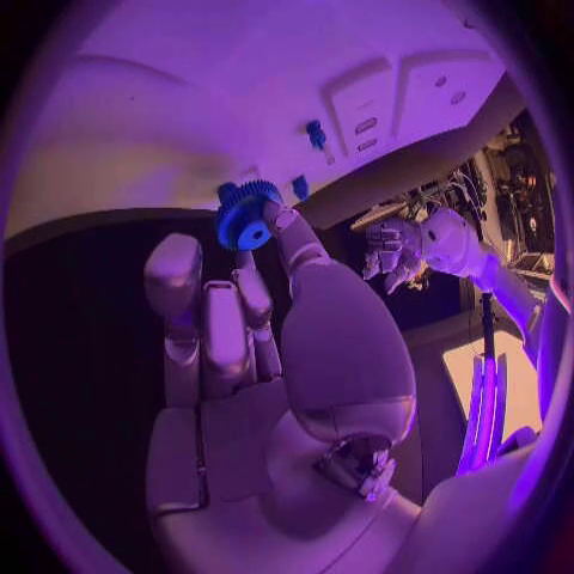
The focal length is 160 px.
The distance from the camera to the surface at (299, 181) is 7.6 inches.
The camera's distance to the surface at (201, 152) comes out to 3.8 inches.
Between the surface at (163, 205) and the surface at (286, 195), the nearer to the camera turns out to be the surface at (163, 205).
Straight-line distance, the surface at (417, 343) to the surface at (163, 205): 138.1 inches.
The camera depth at the surface at (417, 343) is 89.8 inches.
From the lens, the surface at (404, 313) is about 93.3 inches away.
The straight-line distance between the surface at (299, 181) and the surface at (286, 195) is 1.7 inches.
